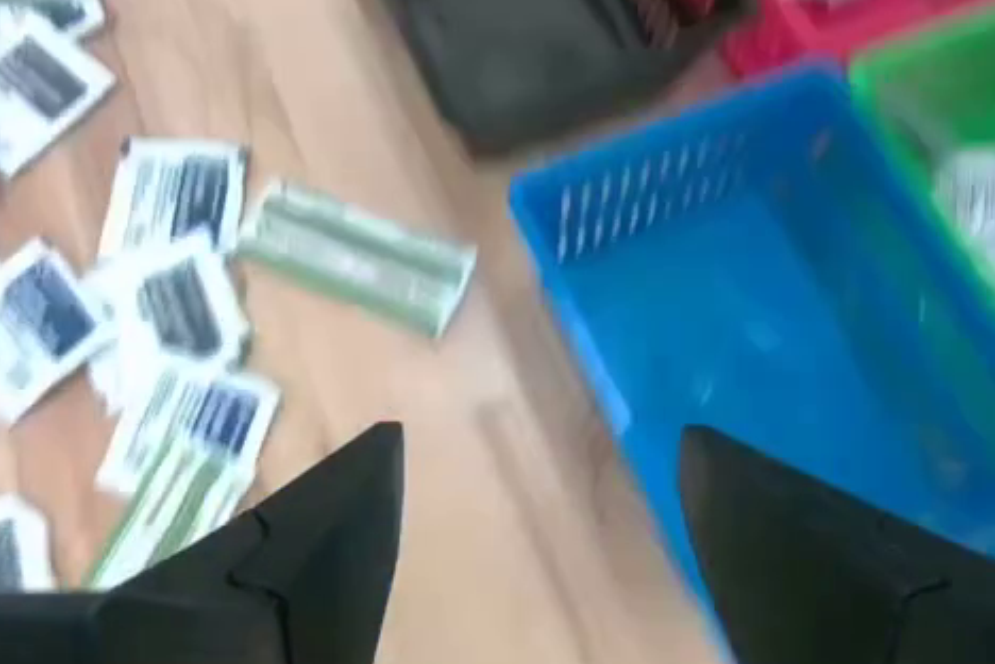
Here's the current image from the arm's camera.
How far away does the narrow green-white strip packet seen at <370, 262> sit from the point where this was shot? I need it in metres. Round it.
0.26 m
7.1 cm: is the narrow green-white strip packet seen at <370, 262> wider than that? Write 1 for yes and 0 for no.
0
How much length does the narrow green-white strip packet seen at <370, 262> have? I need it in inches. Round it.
3 in
